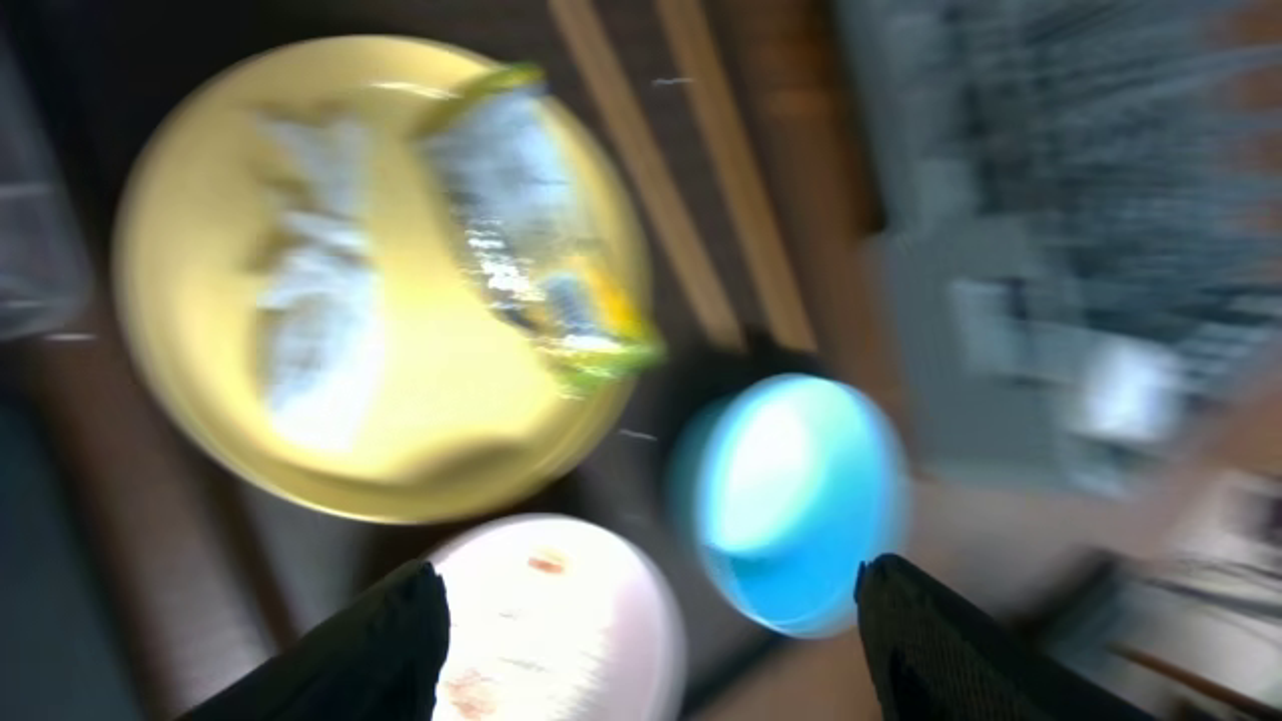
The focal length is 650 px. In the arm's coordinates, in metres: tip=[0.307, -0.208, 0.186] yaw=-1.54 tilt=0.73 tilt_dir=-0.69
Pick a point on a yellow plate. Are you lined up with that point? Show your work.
Yellow plate: at (473, 433)
Where the gripper would land if it went straight down: (398, 472)
Gap right in the image ≈ 0.029 m
Gap up in the image ≈ 0.015 m
Image right, in the arm's axes = (cos(yaw), sin(yaw)) = (cos(-1.54), sin(-1.54)) = (0.031, -1.000)
Image up, in the arm's axes = (-sin(yaw), cos(yaw)) = (1.000, 0.031)
Move = gap right × image right + gap up × image up = 0.029 × (0.031, -1.000) + 0.015 × (1.000, 0.031) = (0.016, -0.029) m
New position = tip + move = (0.307, -0.208) + (0.016, -0.029) = (0.323, -0.237) m
Length of the move = √(0.016² + (-0.029)²) = 0.033 m
Lined up (within 0.02 m)? 0.033 ≥ 0.02, so no
